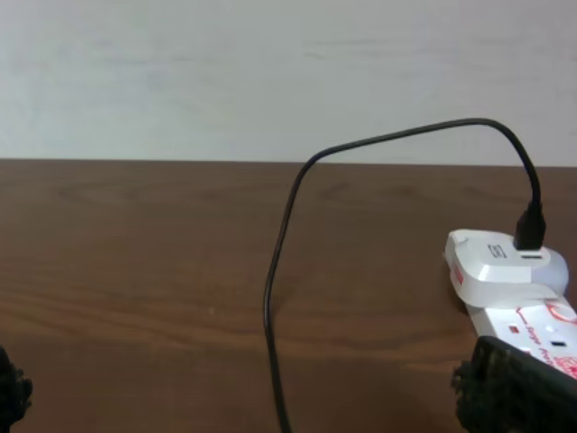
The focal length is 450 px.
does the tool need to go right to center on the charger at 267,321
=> yes
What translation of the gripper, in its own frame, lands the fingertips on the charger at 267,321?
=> right 26 mm, down 146 mm, forward 215 mm
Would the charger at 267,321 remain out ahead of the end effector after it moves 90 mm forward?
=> yes
